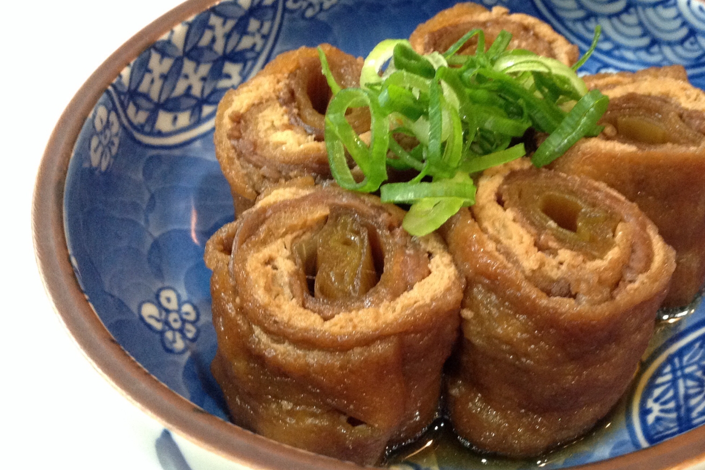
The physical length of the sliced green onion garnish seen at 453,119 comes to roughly 4.8 cm.
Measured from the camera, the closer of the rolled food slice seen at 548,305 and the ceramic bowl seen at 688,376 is the rolled food slice.
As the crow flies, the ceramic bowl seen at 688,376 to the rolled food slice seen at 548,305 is 4.2 cm.
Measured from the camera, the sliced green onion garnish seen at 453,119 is 18.0 cm away.
